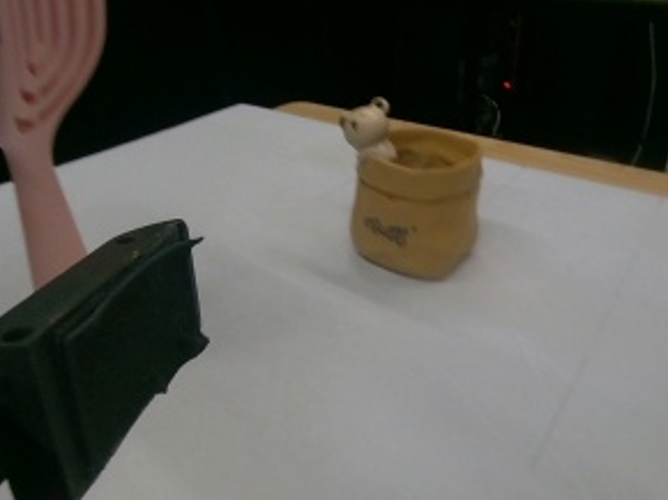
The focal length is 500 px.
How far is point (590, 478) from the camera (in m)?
0.201
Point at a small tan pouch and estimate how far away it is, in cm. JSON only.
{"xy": [415, 206], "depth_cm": 29.4}
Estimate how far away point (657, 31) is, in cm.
147.1
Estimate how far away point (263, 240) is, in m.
0.364
